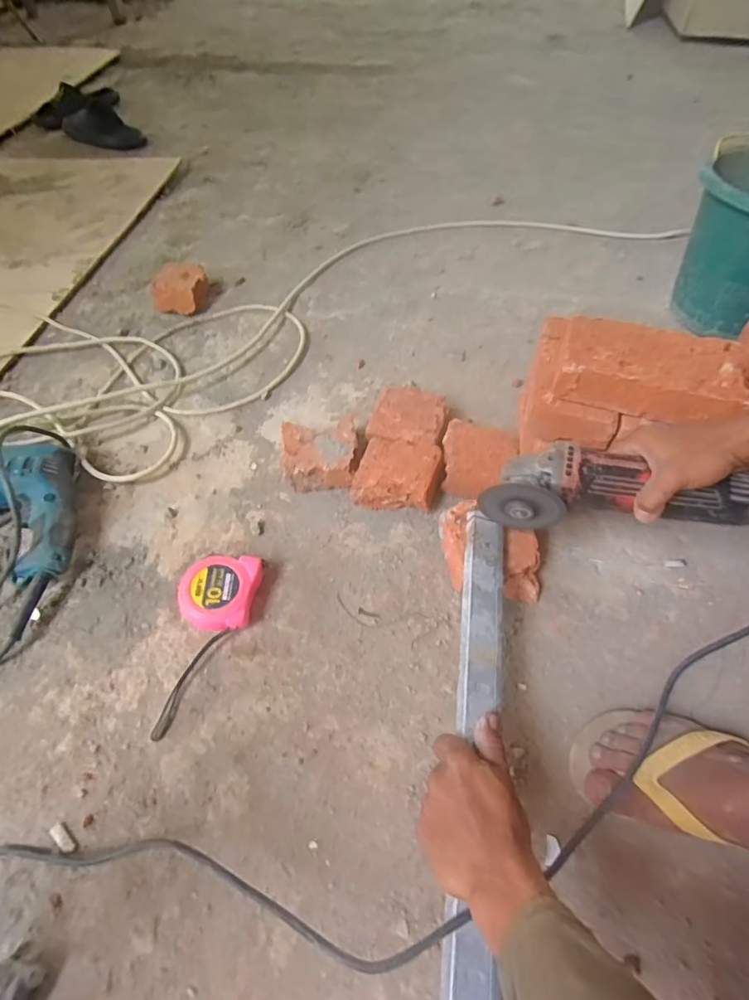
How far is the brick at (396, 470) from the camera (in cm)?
68.9
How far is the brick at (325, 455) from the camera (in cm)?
71.7
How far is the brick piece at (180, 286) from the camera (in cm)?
94.7
